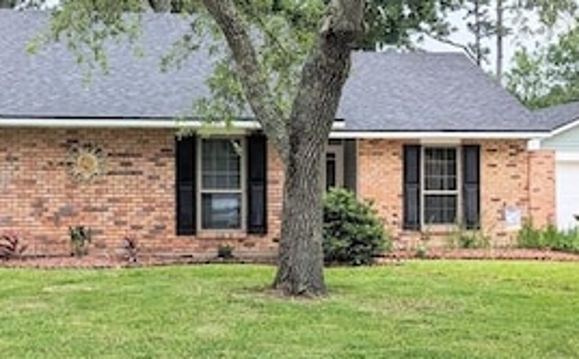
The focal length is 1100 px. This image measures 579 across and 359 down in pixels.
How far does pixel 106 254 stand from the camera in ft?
57.6

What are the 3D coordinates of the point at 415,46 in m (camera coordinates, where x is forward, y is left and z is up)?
(32.72, -3.78, 3.97)

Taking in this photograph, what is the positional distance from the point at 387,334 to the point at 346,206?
256 inches

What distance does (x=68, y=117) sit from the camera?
17.3m

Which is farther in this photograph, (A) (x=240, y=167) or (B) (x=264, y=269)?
(A) (x=240, y=167)

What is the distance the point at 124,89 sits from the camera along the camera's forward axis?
1860 centimetres

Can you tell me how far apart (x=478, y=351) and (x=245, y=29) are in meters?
4.86

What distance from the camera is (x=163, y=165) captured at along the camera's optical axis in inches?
715

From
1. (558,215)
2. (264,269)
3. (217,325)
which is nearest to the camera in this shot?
(217,325)

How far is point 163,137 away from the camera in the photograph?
59.5 ft

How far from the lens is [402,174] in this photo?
19.7 metres

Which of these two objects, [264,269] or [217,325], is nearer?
[217,325]

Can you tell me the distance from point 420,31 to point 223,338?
79.0ft

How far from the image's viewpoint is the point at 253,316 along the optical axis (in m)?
10.6

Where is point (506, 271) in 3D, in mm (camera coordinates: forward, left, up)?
(15448, -3027, -1273)

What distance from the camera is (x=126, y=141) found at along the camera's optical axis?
18.0 m

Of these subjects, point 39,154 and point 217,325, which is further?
point 39,154

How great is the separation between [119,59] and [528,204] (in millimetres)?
8074

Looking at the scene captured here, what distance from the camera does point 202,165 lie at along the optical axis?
1838 cm

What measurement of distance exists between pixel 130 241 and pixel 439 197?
572cm

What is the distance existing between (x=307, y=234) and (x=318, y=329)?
84.6 inches

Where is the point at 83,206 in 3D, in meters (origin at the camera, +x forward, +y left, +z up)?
(17.86, 3.29, -0.42)

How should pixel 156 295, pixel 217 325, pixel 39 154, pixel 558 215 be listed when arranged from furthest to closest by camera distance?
pixel 558 215, pixel 39 154, pixel 156 295, pixel 217 325
